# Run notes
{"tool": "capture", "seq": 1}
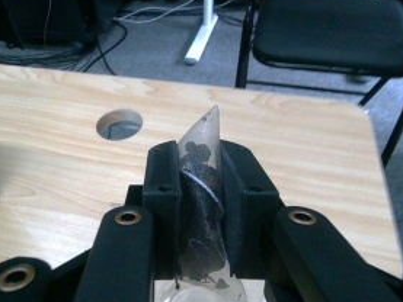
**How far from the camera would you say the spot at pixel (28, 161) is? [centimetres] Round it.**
29 cm

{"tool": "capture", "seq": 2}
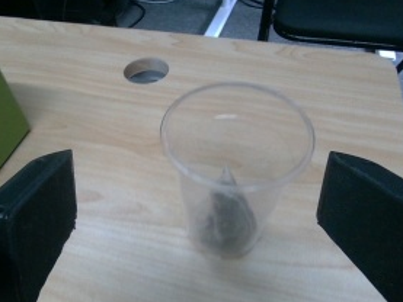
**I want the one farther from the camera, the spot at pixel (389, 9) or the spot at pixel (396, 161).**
the spot at pixel (389, 9)

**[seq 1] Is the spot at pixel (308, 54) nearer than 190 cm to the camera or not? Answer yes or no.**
yes

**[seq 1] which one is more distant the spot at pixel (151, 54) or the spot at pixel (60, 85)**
the spot at pixel (151, 54)

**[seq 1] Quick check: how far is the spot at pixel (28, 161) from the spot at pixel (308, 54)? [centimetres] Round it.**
67 cm

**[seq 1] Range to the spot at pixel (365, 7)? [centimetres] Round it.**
92 cm

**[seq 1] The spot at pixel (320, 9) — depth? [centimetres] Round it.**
91 cm

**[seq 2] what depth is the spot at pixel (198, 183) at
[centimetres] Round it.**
14 cm

